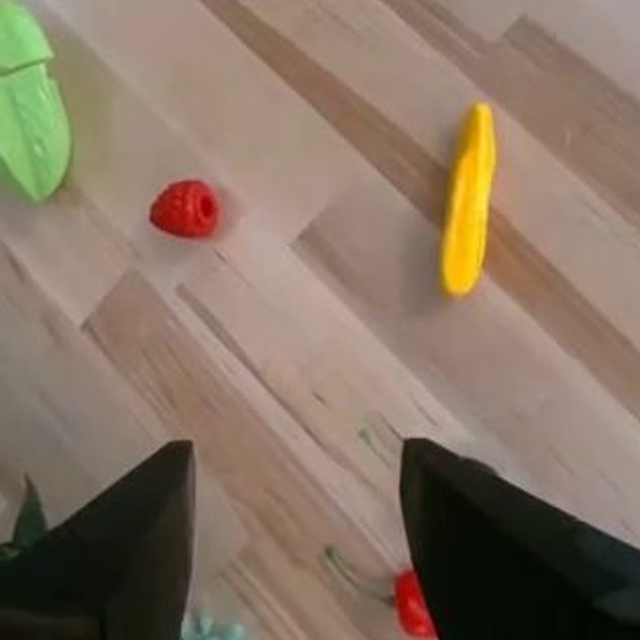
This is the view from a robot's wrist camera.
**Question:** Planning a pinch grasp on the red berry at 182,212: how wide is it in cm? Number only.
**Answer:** 2.5

